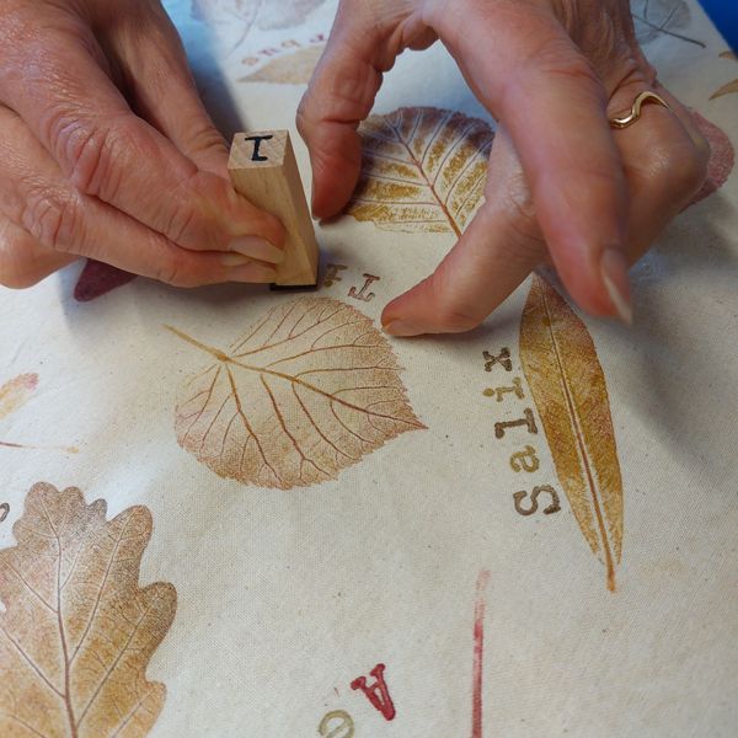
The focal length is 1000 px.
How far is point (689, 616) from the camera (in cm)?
23.7
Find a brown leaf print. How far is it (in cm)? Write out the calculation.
Pixel: (575, 416)
Edge pixels: (535, 276), (614, 588)
Size in pixels = √((614 − 535)² + (588 − 276)²) = 322 px
True size ≈ 8.6 cm
Distance from the camera = focal length × true size ÷ size in pixels = 1000 × 8.6 ÷ 322 = 26.7 cm
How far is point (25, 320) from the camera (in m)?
0.32
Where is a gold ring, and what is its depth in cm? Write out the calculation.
Pixel: (637, 108)
Edge pixels: (611, 126), (658, 96)
Size in pixels = √((658 − 611)² + (126 − 96)²) = 56 px
True size ≈ 1.5 cm
Distance from the camera = focal length × true size ÷ size in pixels = 1000 × 1.5 ÷ 56 = 26.8 cm
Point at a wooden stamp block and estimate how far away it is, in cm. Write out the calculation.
Pixel: (278, 198)
Edge pixels: (252, 133), (311, 285)
Size in pixels = √((311 − 252)² + (285 − 133)²) = 163 px
True size ≈ 4.5 cm
Distance from the camera = focal length × true size ÷ size in pixels = 1000 × 4.5 ÷ 163 = 27.6 cm
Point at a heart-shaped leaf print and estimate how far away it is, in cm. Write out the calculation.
Pixel: (295, 396)
Edge pixels: (177, 433), (399, 367)
Size in pixels = √((399 − 177)² + (433 − 367)²) = 232 px
True size ≈ 6.5 cm
Distance from the camera = focal length × true size ÷ size in pixels = 1000 × 6.5 ÷ 232 = 28.0 cm
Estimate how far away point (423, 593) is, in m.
0.25
